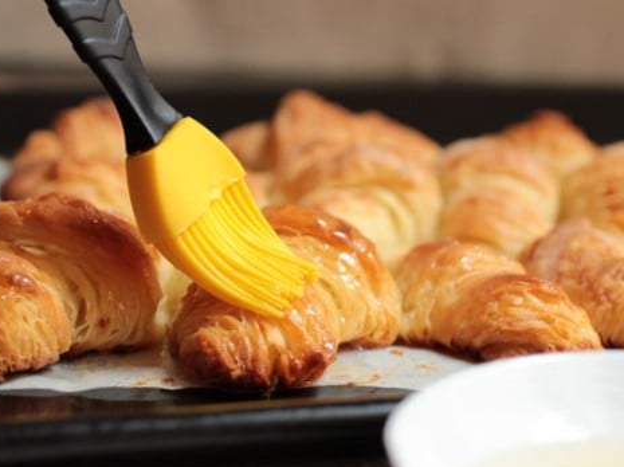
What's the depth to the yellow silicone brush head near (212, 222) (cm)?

It's about 74.8 centimeters away.

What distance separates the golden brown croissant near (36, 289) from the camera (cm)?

Roughly 75.4 centimeters from the viewpoint.

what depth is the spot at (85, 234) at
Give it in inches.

It's 30.7 inches away.

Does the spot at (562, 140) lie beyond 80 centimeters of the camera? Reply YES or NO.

YES

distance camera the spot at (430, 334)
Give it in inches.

Around 31.5 inches.

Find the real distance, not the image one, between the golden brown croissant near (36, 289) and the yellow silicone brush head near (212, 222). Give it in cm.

Estimated: 7.4 centimeters.

